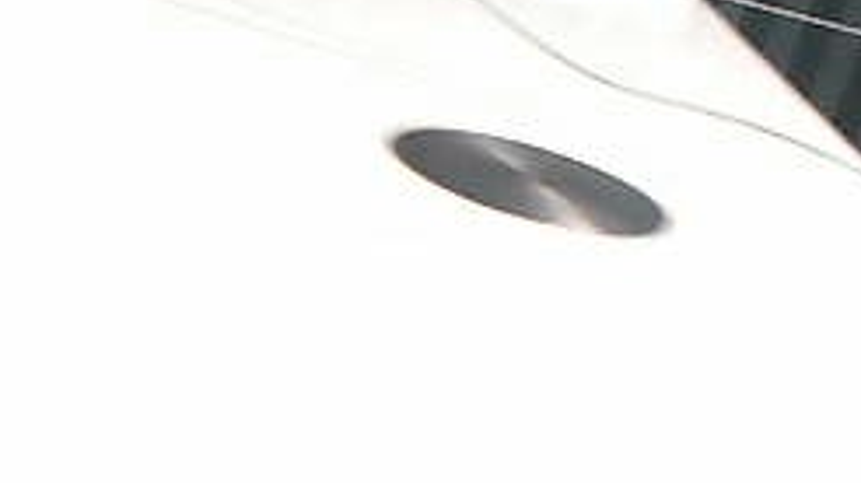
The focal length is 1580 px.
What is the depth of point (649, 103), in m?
1.179
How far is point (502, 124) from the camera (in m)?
0.999
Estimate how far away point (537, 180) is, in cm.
89.9
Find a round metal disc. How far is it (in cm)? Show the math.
Position in the image: (498, 173)
Endpoints: (392, 145), (662, 218)
Size in the image = √((662 - 392)² + (218 - 145)²) = 280 px
Actual size ≈ 15.6 cm
Depth = focal length · actual size / size in the image = 1580 · 15.6 / 280 = 88.0 cm
